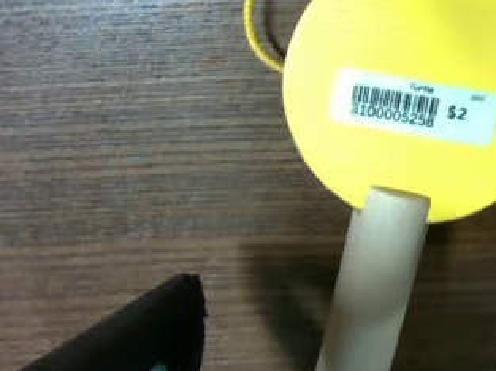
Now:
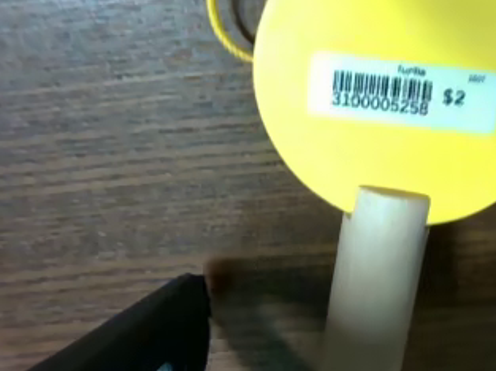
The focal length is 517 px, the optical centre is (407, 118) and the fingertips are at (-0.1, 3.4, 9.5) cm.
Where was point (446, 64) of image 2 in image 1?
[452, 83]
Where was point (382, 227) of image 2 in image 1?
[387, 222]
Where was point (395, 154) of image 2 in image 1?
[403, 159]
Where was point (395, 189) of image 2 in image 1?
[401, 190]
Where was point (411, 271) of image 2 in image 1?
[410, 263]
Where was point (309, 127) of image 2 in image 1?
[330, 133]
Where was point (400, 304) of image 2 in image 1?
[399, 291]
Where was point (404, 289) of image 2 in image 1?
[404, 278]
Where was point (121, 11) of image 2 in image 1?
[164, 19]
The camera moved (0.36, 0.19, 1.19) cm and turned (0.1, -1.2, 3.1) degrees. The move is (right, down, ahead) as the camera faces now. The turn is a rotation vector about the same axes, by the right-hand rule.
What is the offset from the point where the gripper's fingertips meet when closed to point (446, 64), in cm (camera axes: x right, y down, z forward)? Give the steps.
Same point in image 1: (452, 83)
Lens distortion: small
Corrected for the turn = (452, 83) rotated by (-0.1, 1.2, -3.1) degrees = (461, 81)
Disparity in y = 81 − 64 = 17 px
Pixels from centre = 81 − 118 = -37 px
Depth = (focal length × move down − pixels from centre × move ahead) ÷ disparity = (517 × 0.19 − (-37) × 1.19) ÷ 17 = (98.23 − (-44.03)) ÷ 17 = 142.26 ÷ 17 = 8.4 cm
Right of the camera = (x − centre x) × depth ÷ focal length = (446 − 407) × 8.4 ÷ 517 = 0.6 cm
Down from the camera = (y − centre y) × depth ÷ focal length = (64 − 118) × 8.4 ÷ 517 = -0.9 cm
Offset = (right, down, depth) − fingertips = (0.6, -0.9, 8.4) − (-0.1, 3.4, 9.5) = (0.7, -4.3, -1.1) cm
Would the fingertips close on that exact spot? no
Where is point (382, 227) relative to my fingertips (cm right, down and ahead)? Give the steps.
Same point in image 1: (387, 222)
Lens distortion: small
Corrected for the turn = (387, 222) rotated by (-0.1, 1.2, -3.1) degrees = (404, 224)
Disparity in x = 404 − 382 = 22 px
Pixels from centre = 404 − 407 = -3 px
Depth = (focal length × move right − pixels from centre × move ahead) ÷ disparity = (517 × 0.36 − (-3) × 1.19) ÷ 22 = (186.12 − (-3.57)) ÷ 22 = 189.69 ÷ 22 = 8.6 cm
Right of the camera = (x − centre x) × depth ÷ focal length = (382 − 407) × 8.6 ÷ 517 = -0.4 cm
Down from the camera = (y − centre y) × depth ÷ focal length = (227 − 118) × 8.6 ÷ 517 = 1.8 cm
Offset = (right, down, depth) − fingertips = (-0.4, 1.8, 8.6) − (-0.1, 3.4, 9.5) = (-0.3, -1.6, -0.9) cm
Would the fingertips close on that exact spot? maybe
